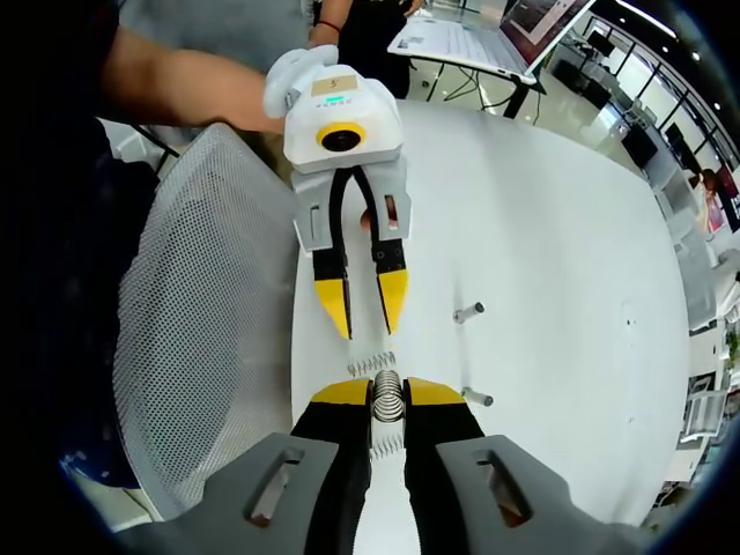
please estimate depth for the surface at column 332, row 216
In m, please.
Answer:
0.169 meters
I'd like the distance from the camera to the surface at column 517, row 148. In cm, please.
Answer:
39.6 centimeters
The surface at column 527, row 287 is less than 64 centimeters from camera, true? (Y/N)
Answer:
Y
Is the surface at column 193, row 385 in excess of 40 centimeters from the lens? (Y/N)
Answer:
N
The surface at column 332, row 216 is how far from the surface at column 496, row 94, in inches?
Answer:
100.1 inches
